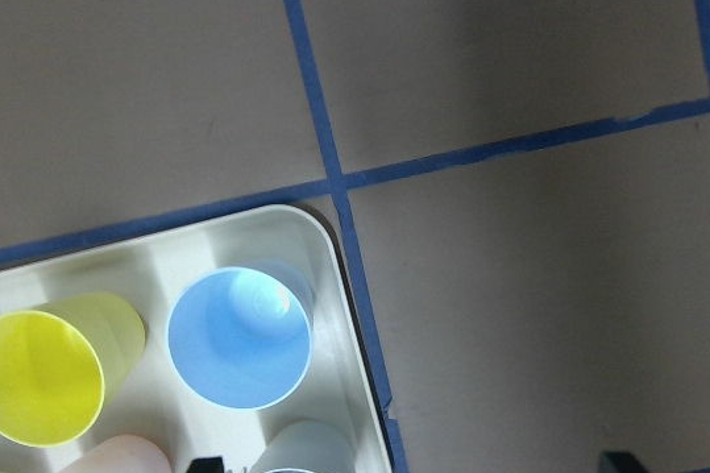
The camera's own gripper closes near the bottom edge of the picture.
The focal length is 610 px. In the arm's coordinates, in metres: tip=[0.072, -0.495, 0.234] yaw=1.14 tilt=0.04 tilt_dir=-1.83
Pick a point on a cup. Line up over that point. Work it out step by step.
Cup: at (45, 365)
Where the gripper would land: (396, 294)
Gap right in the image ≈ -0.212 m
Gap up in the image ≈ -0.034 m
Image right, in the arm's axes = (cos(yaw), sin(yaw)) = (cos(1.14), sin(1.14)) = (0.418, 0.909)
Image up, in the arm's axes = (-sin(yaw), cos(yaw)) = (-0.909, 0.418)
Move = gap right · image right + gap up · image up = -0.212 · (0.418, 0.909) + (-0.034) · (-0.909, 0.418) = (-0.058, -0.207) m
Goal = tip + move = (0.072, -0.495) + (-0.058, -0.207) = (0.014, -0.702) m
Distance to move = √((-0.058)² + (-0.207)²) = 0.215 m
Lined up before moving (within 0.02 m)? 0.215 ≥ 0.02, so no
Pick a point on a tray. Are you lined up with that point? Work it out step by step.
Tray: at (148, 269)
Where the gripper would land: (396, 294)
Gap right in the image ≈ -0.160 m
Gap up in the image ≈ 0.019 m
Image right, in the arm's axes = (cos(yaw), sin(yaw)) = (cos(1.14), sin(1.14)) = (0.418, 0.909)
Image up, in the arm's axes = (-sin(yaw), cos(yaw)) = (-0.909, 0.418)
Move = gap right · image right + gap up · image up = -0.160 · (0.418, 0.909) + 0.019 · (-0.909, 0.418) = (-0.084, -0.137) m
Goal = tip + move = (0.072, -0.495) + (-0.084, -0.137) = (-0.012, -0.632) m
Distance to move = √((-0.084)² + (-0.137)²) = 0.161 m
Lined up (within 0.02 m)? 0.161 ≥ 0.02, so no
